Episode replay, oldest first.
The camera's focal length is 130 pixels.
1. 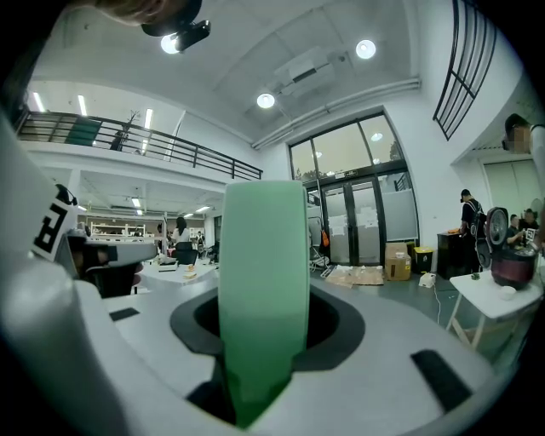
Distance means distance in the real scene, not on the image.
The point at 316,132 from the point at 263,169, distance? That's roughly 226 cm.
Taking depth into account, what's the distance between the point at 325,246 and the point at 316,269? Best guess: 68 cm.
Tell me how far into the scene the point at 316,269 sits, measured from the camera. Approximately 314 cm.
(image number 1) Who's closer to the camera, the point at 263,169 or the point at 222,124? That's the point at 222,124.
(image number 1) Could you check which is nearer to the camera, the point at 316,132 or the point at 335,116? the point at 335,116
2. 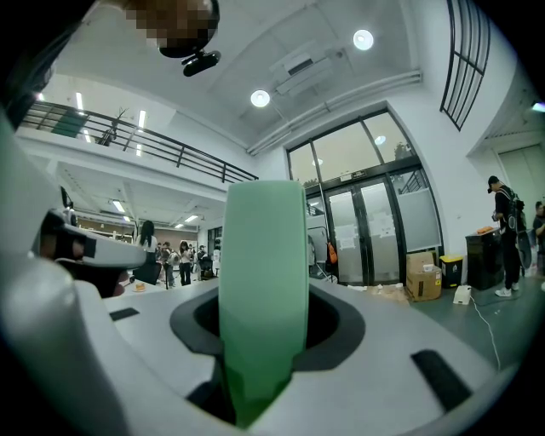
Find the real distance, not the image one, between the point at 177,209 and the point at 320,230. Straight line: 425 cm.
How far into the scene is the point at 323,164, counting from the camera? The depth is 321 cm.
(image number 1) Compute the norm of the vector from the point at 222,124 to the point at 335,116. 344 cm
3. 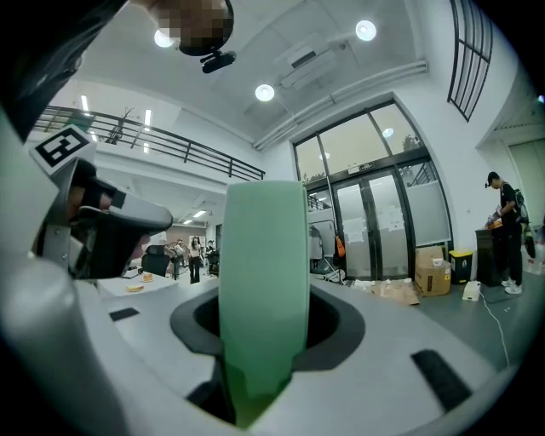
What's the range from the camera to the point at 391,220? Estimated at 201 cm.
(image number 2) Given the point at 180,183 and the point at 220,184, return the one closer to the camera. Should be the point at 180,183.
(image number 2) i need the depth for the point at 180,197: It's 269 cm away.
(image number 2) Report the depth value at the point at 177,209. About 358 cm from the camera.
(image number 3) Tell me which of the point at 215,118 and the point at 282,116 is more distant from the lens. I'd go with the point at 282,116.
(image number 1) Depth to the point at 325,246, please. Maybe 304 cm.
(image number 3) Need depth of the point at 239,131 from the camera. 369 cm or so.
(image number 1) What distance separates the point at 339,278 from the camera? Looks like 241 cm.
